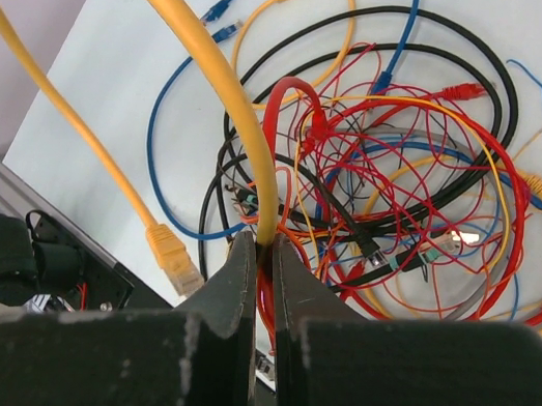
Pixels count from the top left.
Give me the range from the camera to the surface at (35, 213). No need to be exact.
59 cm.
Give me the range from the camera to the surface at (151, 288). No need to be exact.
48 cm.
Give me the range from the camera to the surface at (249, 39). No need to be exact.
49 cm.
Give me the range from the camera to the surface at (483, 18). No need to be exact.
37 cm.
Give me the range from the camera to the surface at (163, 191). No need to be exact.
50 cm.
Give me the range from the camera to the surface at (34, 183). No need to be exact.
61 cm.
